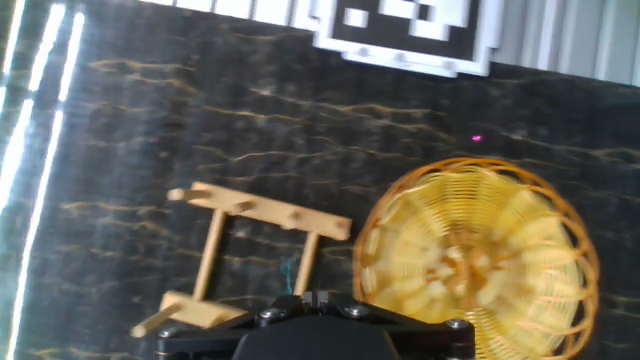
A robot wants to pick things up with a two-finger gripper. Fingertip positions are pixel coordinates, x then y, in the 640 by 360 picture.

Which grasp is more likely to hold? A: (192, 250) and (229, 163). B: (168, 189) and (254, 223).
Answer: B

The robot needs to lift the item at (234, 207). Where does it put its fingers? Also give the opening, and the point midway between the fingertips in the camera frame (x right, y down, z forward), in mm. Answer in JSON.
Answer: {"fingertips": [[176, 187], [251, 212]], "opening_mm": 75, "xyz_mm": [-103, 23, 424]}

